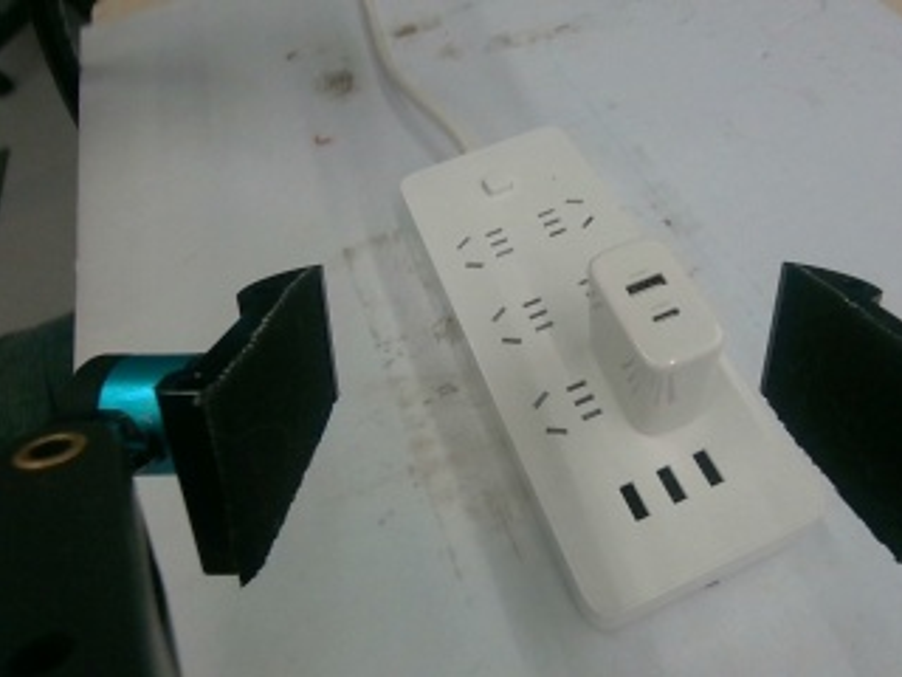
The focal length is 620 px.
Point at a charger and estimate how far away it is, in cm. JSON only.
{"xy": [655, 334], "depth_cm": 18.3}
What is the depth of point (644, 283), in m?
0.192
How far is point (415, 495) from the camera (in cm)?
24.1
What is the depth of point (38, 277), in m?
1.226
